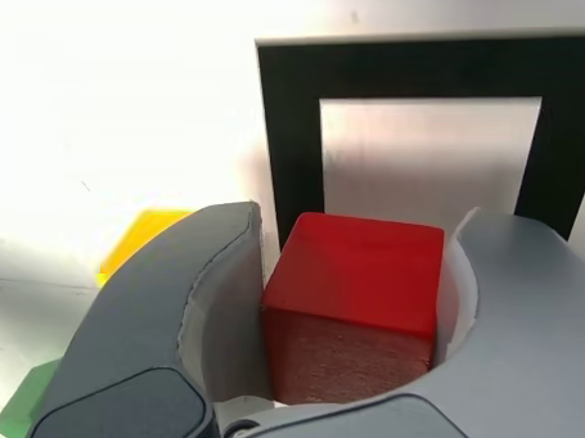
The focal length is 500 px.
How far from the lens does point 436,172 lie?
0.537 ft

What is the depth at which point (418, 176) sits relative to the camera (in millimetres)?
166

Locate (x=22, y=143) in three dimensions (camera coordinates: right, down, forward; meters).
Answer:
(-0.103, -0.029, 0.188)

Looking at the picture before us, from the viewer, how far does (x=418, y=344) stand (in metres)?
0.106

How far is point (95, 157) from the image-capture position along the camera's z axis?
0.185 meters

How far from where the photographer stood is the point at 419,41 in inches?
5.57

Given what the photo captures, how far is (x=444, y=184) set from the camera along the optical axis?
0.543 ft

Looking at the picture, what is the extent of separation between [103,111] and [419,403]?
15.1cm

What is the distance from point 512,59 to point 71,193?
16.2cm

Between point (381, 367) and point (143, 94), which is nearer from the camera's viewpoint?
point (381, 367)

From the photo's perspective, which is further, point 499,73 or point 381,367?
point 499,73

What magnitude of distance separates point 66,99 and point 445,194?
0.436ft

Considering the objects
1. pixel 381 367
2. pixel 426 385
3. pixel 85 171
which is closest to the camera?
pixel 426 385

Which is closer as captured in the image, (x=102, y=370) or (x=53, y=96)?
(x=102, y=370)

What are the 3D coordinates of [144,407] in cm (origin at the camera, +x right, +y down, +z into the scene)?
(-2.1, 2.6, 6.7)

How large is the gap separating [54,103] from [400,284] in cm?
13.5

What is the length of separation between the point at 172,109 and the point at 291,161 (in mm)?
43

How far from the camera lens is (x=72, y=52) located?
161mm

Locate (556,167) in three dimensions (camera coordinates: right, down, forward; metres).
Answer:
(0.078, -0.015, 0.155)

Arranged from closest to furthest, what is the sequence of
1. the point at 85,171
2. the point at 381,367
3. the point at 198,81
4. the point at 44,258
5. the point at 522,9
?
the point at 381,367, the point at 522,9, the point at 198,81, the point at 85,171, the point at 44,258

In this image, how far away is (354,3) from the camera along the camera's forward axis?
13.9 cm

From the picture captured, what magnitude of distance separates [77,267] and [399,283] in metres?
0.164

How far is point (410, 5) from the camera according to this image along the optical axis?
5.37 inches
